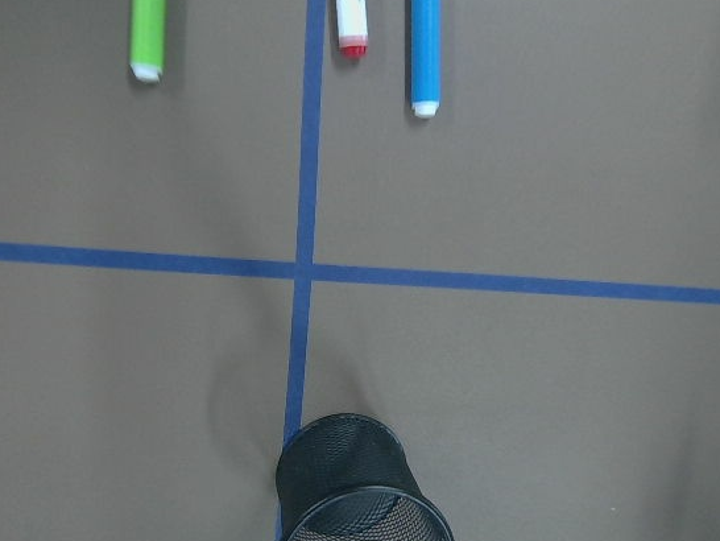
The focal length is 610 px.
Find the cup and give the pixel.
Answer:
(361, 524)

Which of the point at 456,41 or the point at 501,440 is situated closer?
the point at 456,41

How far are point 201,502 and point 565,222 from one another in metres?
0.28

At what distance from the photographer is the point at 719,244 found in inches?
15.63

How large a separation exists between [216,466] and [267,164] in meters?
0.18

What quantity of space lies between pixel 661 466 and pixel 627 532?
53 mm

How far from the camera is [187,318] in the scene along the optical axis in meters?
0.35

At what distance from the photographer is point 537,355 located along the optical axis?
390 millimetres

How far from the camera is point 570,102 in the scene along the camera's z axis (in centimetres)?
36.6

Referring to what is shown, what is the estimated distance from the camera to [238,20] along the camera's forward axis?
0.33m

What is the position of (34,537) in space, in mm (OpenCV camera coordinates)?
(-193, 159, 360)

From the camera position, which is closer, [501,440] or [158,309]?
[158,309]

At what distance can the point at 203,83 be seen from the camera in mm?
334

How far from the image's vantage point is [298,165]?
13.72 inches

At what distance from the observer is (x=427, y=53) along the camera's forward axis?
337mm

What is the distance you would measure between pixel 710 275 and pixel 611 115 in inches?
5.03

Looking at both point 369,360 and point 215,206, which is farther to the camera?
point 369,360

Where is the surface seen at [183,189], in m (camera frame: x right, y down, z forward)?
(-0.097, -0.045, 0.341)
